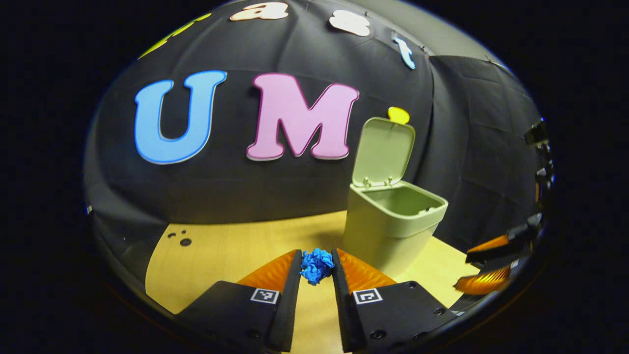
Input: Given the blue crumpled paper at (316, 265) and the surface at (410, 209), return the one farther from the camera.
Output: The surface at (410, 209)
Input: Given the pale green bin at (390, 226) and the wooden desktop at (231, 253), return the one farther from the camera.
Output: The wooden desktop
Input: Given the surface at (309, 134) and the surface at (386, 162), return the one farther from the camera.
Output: The surface at (309, 134)
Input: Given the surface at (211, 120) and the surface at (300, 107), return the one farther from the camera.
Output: The surface at (300, 107)
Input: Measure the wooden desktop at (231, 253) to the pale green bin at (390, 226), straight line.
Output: 0.479 m
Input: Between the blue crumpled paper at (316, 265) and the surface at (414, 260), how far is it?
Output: 0.526 m
